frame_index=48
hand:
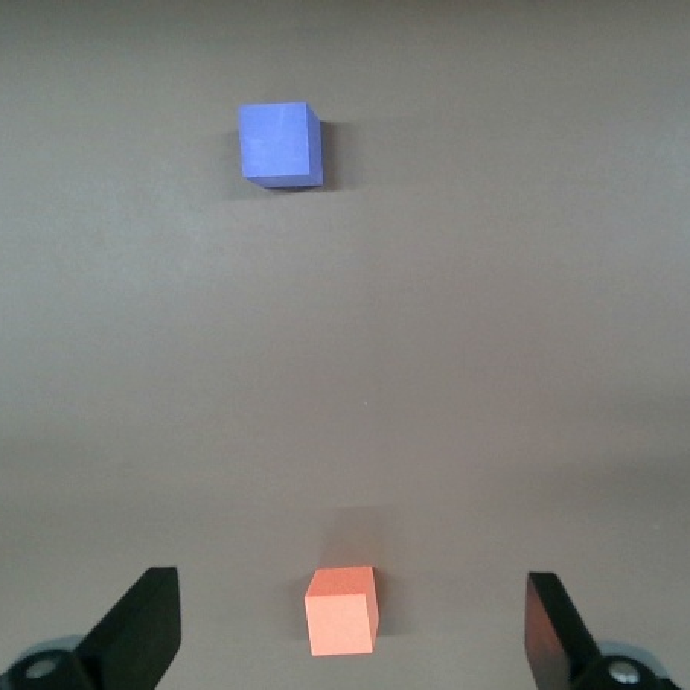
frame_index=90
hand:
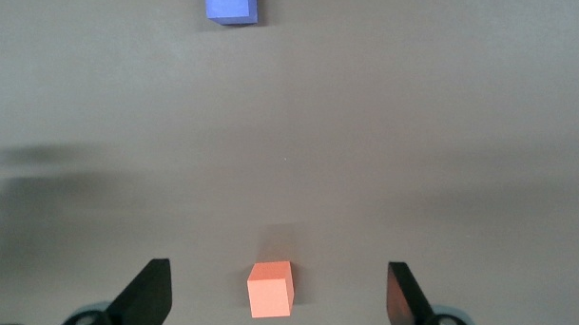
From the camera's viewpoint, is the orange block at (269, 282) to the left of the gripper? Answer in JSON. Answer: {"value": true}
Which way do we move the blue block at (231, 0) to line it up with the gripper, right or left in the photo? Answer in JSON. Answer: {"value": "right"}
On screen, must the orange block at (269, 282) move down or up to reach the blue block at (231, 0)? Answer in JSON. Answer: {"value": "up"}
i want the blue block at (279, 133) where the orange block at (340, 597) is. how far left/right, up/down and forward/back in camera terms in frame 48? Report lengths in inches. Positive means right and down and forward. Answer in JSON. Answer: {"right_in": 2, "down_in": 17, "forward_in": 3}
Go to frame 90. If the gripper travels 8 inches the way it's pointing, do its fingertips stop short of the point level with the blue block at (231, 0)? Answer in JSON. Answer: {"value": true}
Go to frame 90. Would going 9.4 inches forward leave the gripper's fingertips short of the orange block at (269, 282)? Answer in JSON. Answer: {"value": true}
